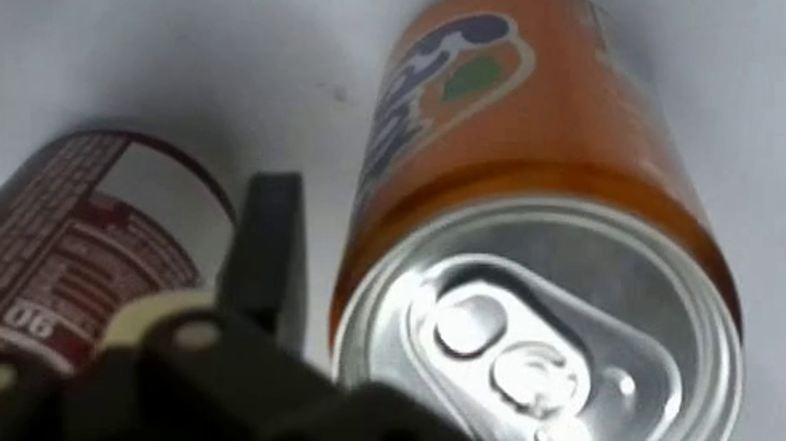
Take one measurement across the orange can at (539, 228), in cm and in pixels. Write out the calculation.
Physical size ≈ 5.3 cm
Endpoints: (359, 188), (728, 270)
Size in pixels = sqrt((728 - 359)^2 + (270 - 188)^2) = 378 px
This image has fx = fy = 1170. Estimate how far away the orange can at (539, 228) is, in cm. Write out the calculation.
Distance from the camera = focal length * physical size / size in pixels = 1170 * 5.3 / 378 = 16.4 cm
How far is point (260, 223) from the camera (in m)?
0.14
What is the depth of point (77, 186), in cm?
23.2
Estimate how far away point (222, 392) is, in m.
0.10
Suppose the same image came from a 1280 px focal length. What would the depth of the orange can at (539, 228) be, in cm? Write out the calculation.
Distance from the camera = focal length * physical size / size in pixels = 1280 * 5.3 / 378 = 17.9 cm
